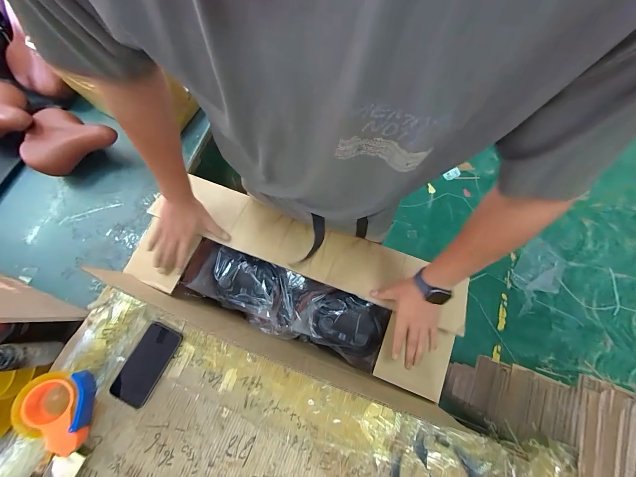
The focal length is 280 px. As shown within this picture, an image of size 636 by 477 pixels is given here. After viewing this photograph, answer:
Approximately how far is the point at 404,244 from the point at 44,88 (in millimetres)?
1513

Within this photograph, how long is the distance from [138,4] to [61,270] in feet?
2.735

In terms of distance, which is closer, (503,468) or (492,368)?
(503,468)

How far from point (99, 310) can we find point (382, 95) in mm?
738

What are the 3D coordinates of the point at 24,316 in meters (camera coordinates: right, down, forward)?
(-0.605, 0.161, 0.566)

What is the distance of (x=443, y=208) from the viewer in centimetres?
150.5

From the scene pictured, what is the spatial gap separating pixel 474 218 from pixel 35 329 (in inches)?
36.51

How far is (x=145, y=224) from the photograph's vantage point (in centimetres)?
78.4

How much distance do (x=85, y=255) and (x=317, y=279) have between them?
0.647 m

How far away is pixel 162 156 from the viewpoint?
0.500 m

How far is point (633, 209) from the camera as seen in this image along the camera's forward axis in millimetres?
1520

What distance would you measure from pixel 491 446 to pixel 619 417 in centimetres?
23.2

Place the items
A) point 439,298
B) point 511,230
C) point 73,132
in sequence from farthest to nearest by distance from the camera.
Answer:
1. point 73,132
2. point 439,298
3. point 511,230

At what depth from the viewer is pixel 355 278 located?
2.121 ft

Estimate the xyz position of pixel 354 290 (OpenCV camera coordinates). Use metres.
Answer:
(0.084, 0.119, 0.635)

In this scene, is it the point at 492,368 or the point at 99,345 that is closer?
the point at 99,345

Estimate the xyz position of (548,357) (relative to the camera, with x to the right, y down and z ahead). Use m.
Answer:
(1.101, 0.570, 1.312)

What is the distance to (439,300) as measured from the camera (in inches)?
20.91

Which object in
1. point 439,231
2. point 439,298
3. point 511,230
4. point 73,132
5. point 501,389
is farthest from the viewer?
point 439,231

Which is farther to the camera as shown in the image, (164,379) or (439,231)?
(439,231)

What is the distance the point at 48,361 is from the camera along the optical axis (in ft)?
1.994

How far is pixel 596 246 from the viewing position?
1.444m

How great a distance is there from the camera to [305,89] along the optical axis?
0.701 ft
